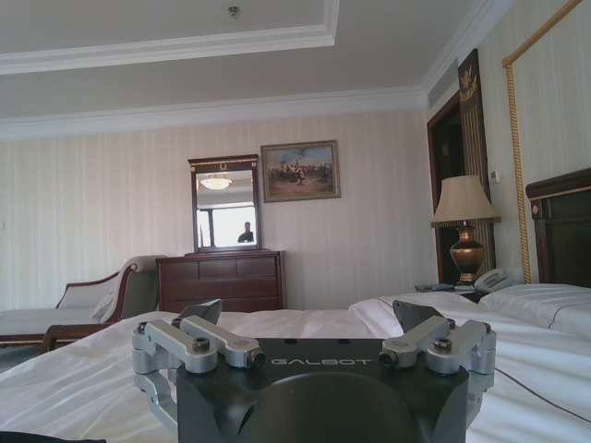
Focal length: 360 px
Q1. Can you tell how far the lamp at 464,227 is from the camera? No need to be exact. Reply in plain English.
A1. Close to 2.4 m.

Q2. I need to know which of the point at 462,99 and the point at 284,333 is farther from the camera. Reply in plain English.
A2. The point at 462,99, I'd say.

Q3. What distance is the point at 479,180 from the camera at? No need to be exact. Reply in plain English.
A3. About 2.4 m from the camera.

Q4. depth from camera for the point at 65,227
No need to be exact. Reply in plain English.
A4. Around 3.8 m.

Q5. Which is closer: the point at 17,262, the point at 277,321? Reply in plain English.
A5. The point at 277,321 sits closer.

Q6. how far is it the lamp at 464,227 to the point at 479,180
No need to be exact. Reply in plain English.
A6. Close to 0.3 m.

